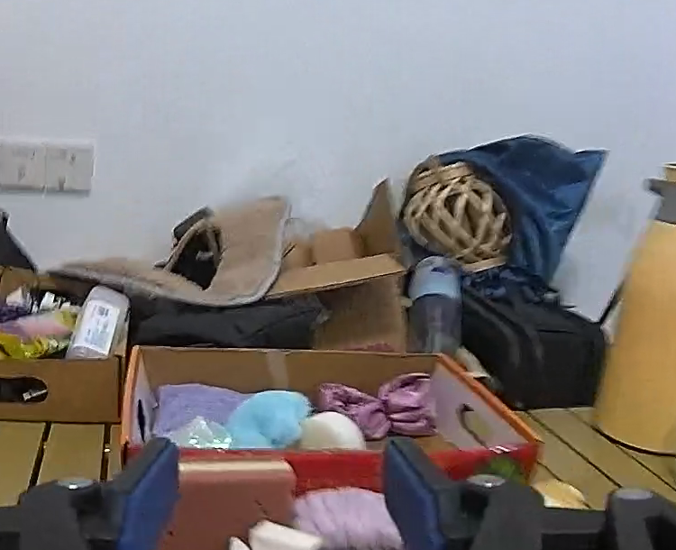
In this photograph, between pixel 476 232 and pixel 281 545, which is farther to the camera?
pixel 476 232

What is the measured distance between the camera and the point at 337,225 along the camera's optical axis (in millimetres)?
1237

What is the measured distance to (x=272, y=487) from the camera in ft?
1.384

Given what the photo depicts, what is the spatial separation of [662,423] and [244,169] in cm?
81.7

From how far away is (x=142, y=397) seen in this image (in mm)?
586

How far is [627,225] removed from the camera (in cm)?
144.0

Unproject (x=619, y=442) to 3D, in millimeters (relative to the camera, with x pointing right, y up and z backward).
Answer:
(312, -181, -682)

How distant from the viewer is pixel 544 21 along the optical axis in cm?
128.3

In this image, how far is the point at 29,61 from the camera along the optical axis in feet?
3.406

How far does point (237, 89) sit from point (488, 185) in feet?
1.537

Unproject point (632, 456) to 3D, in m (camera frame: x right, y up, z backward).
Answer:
(0.315, -0.189, -0.650)

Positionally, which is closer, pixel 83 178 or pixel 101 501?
pixel 101 501

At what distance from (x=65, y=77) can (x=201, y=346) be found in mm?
635

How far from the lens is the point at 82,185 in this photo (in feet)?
3.642

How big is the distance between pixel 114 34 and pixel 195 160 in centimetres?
26.7

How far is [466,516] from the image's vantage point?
0.330ft

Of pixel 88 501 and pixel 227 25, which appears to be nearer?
pixel 88 501
